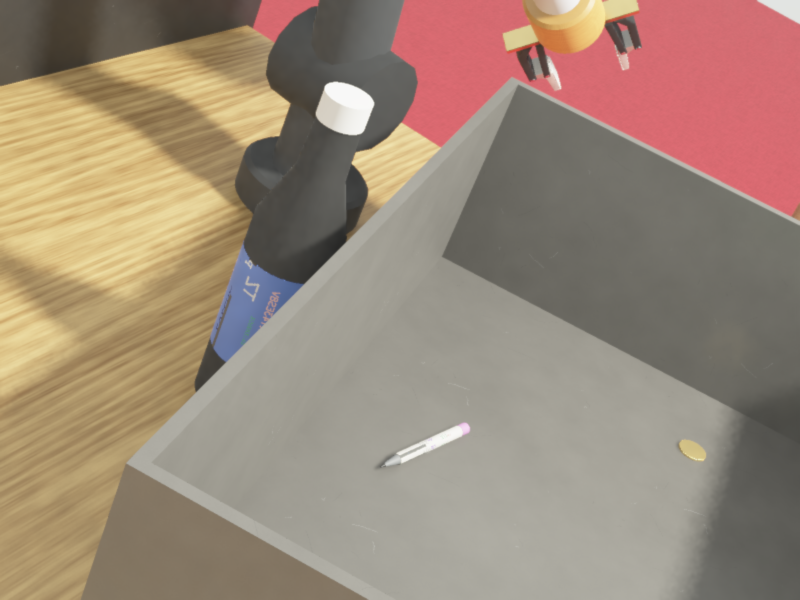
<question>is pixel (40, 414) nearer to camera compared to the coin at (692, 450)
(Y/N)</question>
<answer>Y.</answer>
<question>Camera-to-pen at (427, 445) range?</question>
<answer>About 0.959 m.</answer>
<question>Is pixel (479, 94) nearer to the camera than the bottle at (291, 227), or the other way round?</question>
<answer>The bottle at (291, 227).</answer>
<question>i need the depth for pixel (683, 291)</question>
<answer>About 1.128 m.</answer>
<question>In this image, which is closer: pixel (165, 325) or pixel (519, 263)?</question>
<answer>Pixel (165, 325).</answer>
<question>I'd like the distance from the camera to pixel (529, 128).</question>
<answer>About 1.116 m.</answer>
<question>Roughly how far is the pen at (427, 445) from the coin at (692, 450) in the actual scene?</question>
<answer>About 0.238 m.</answer>
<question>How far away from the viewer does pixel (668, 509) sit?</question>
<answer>About 1.010 m.</answer>
